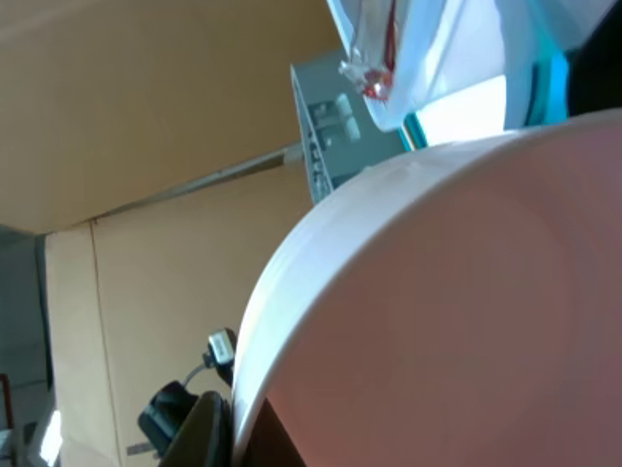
How far off is the spot at (368, 8) from whoever took this picture?
about 17.1 cm

So how far is the spot at (222, 3) from the spot at (368, 8)?
about 51.0 cm

Camera-to-spot at (186, 289) range?
about 119.8 cm

What's the camera's distance to the spot at (89, 431)?
about 114.5 cm

Can you tell how far the spot at (222, 3) is from the camera?
about 62.0 cm

